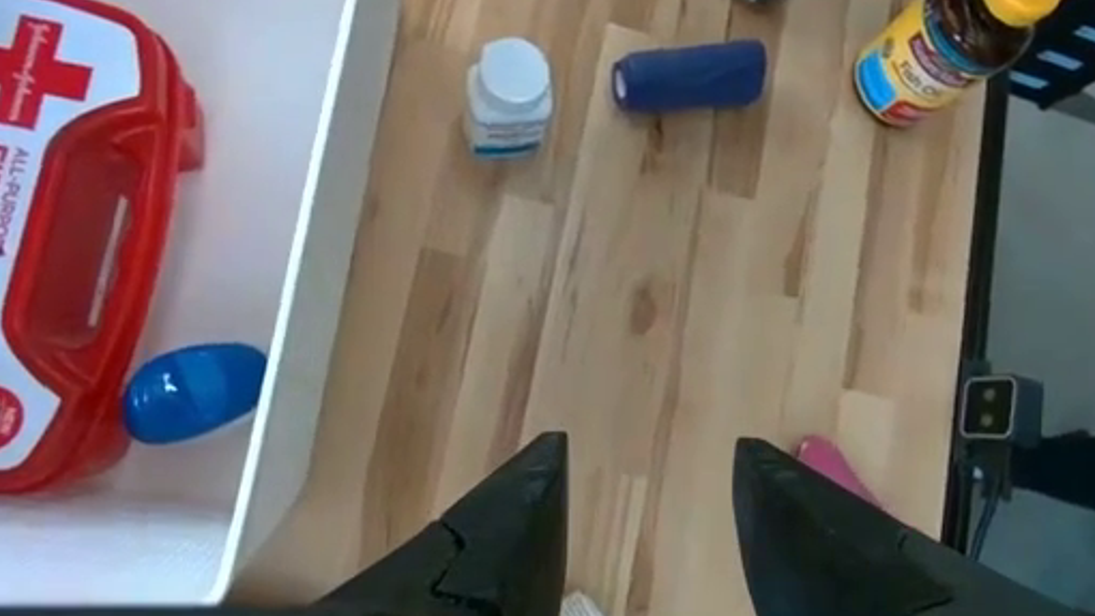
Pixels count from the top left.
If a divider is placed between the white-capped bottle at pixel (x=512, y=76) and the blue roll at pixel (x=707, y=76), on which side of it in the image does the blue roll end up, left or right?
Answer:
right
Counting items across the picture from one side, which side, right or left, should you count from for the white-capped bottle at pixel (x=512, y=76) to be counted after the blue roll?
Answer:
right
